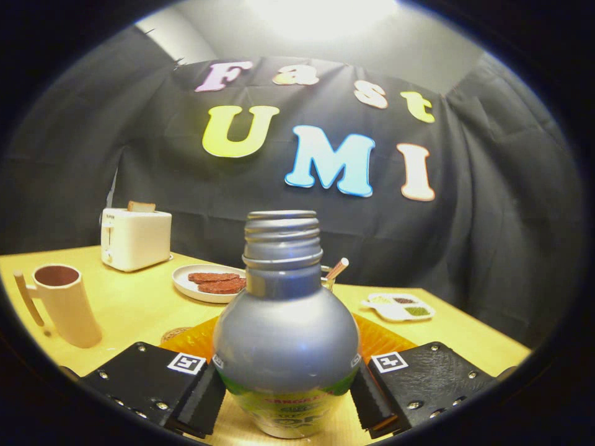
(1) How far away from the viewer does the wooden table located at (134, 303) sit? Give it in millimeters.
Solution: 246
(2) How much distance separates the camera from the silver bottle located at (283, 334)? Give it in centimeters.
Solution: 6
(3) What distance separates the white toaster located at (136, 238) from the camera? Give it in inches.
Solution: 15
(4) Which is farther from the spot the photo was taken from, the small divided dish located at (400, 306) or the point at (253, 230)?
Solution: small divided dish located at (400, 306)
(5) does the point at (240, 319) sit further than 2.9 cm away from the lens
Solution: yes
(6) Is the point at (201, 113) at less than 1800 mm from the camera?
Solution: yes
